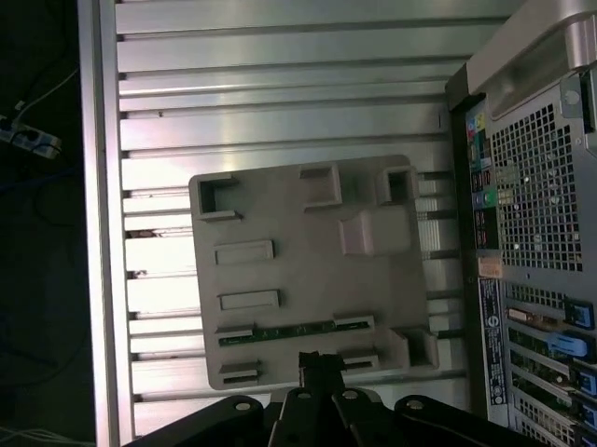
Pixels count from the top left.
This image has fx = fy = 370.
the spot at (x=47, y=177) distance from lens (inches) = 45
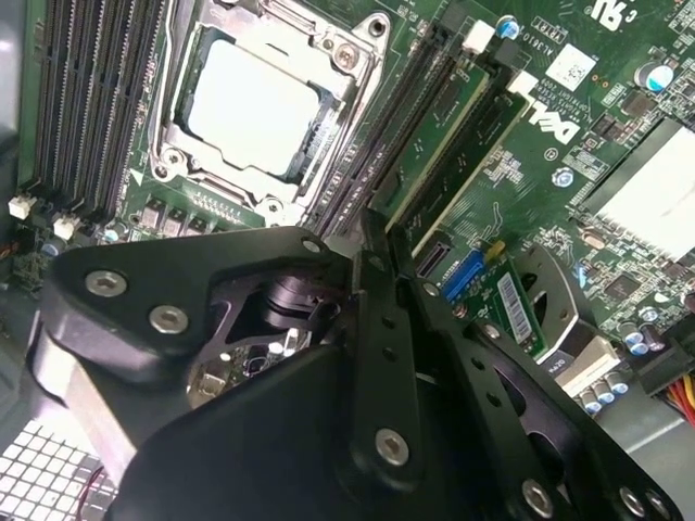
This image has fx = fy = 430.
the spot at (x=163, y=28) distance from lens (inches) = 6
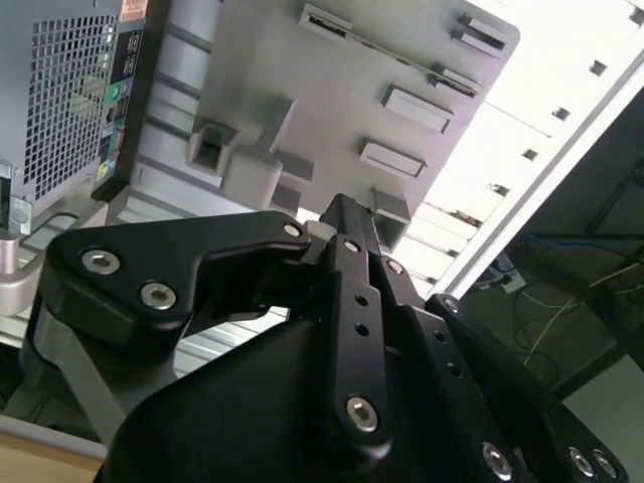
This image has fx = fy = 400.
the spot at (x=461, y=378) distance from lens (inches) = 3
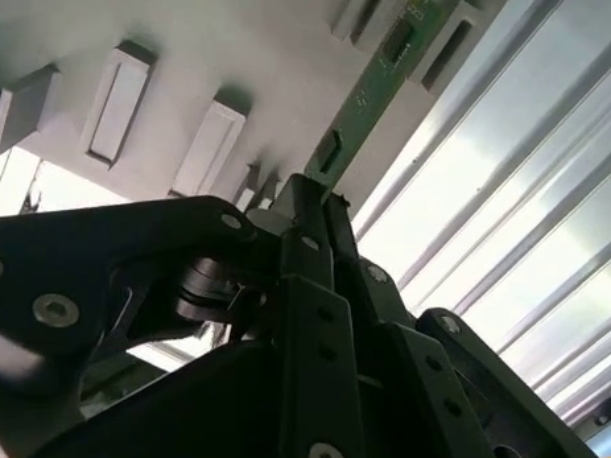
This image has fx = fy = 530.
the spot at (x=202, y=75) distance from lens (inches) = 9
